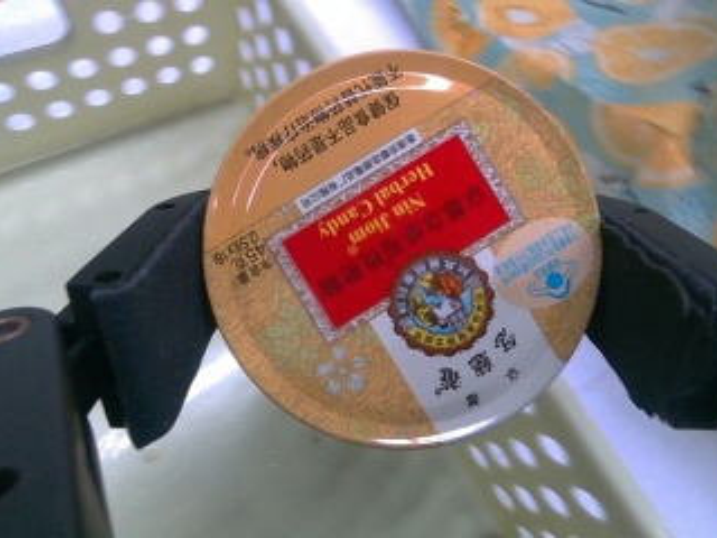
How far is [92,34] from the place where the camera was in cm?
17.9

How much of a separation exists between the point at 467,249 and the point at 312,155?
2.9cm

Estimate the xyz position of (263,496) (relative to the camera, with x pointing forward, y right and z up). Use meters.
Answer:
(0.172, -0.034, -0.081)

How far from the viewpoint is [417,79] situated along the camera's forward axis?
3.14 inches

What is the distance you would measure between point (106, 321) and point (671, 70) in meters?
0.202

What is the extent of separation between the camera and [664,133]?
0.551 ft

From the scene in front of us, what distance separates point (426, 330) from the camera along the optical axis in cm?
7.8

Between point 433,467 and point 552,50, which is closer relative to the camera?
point 433,467

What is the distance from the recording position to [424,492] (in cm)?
18.0

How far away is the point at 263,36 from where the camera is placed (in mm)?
180

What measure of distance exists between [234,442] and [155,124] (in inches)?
5.67

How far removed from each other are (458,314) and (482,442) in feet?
0.323

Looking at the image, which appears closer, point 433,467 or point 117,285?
point 117,285

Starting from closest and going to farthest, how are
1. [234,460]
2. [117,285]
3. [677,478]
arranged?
[117,285], [234,460], [677,478]

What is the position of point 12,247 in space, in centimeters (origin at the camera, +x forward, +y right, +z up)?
(19.1, -13.6, 0.8)

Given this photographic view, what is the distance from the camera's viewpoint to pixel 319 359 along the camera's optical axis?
0.254ft

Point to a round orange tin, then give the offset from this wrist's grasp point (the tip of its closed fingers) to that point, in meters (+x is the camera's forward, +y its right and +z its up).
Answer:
(402, 240), offset (-0.029, 0.001, 0.000)

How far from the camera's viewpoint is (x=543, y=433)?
0.127 m
